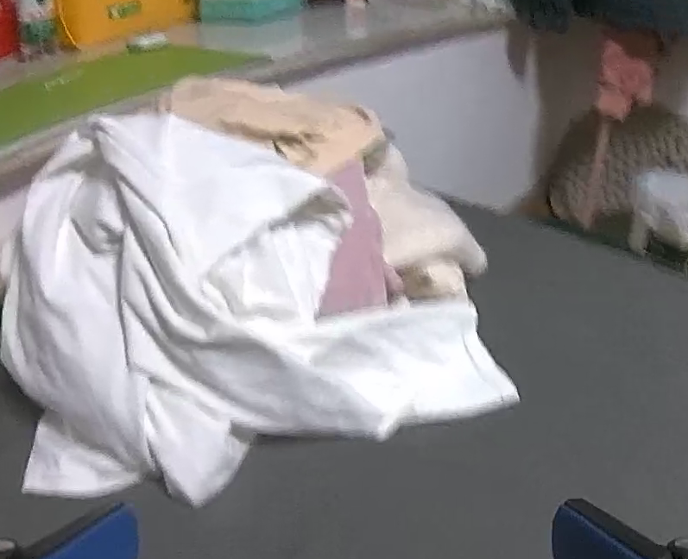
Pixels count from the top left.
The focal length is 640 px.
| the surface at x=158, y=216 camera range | 39.5 cm. |
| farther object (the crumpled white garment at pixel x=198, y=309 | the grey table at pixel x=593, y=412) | The grey table. |
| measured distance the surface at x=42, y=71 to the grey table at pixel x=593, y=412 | 86.3 cm. |
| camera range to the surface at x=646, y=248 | 138.0 cm. |
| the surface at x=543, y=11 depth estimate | 126.8 cm. |
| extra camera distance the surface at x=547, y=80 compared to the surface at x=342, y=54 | 71.2 cm. |
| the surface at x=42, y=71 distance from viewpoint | 86.0 cm. |
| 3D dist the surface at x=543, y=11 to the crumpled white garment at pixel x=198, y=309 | 118.7 cm. |
